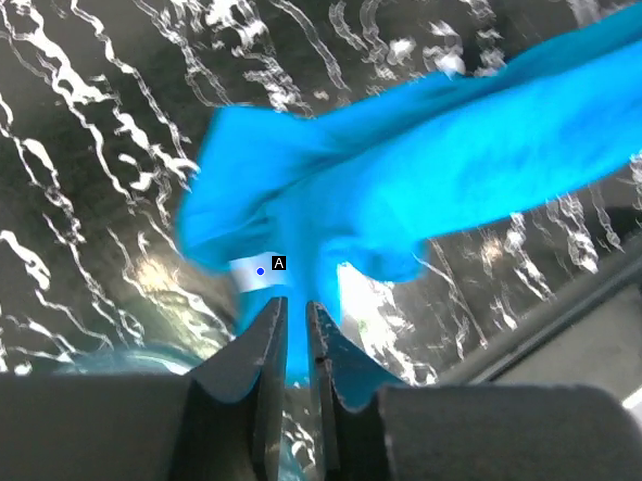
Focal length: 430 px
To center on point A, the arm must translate left.
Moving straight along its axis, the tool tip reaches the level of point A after 132 mm.
